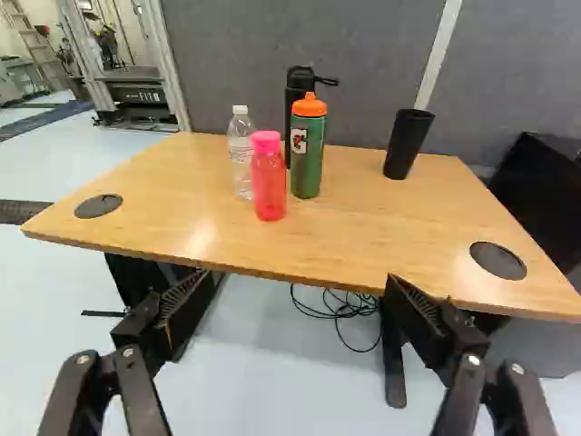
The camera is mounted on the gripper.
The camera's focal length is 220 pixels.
Query: Is the spot at (418, 223) nearer than 0.33 metres to the camera or not? (Y/N)
Result: N
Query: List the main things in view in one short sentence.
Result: There are several bottles, a black cup, a wooden-topped table, black cables, grey partition panels and two black robot grippers.
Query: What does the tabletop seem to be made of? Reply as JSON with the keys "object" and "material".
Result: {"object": "tabletop", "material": "wood or wood-look laminate"}
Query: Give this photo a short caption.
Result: Bottles on a robot lab table
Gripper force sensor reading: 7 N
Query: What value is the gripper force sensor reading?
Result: The gripper force sensor reads 7 N.
Query: Using depth, how far is the table seen at (363, 236) from the floor seen at (273, 364) (m)?
Result: Approx. 0.70 metres
Query: What's the distance from my viewpoint to the table seen at (363, 236) (m)?
Result: Approx. 0.43 metres
